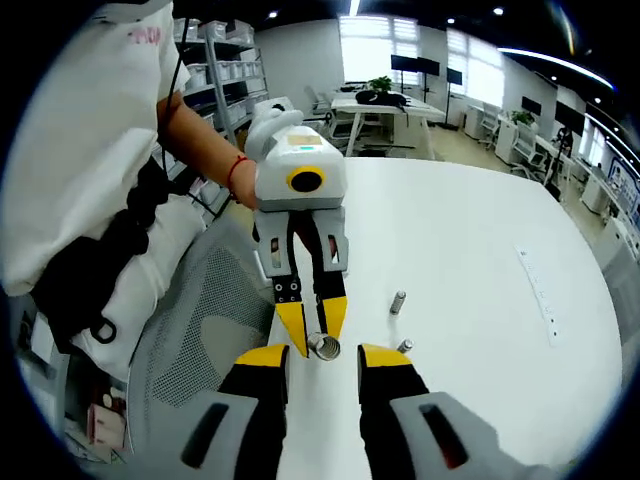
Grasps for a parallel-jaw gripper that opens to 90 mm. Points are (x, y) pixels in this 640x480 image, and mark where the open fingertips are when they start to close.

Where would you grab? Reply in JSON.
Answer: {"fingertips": [[387, 311], [406, 295]]}

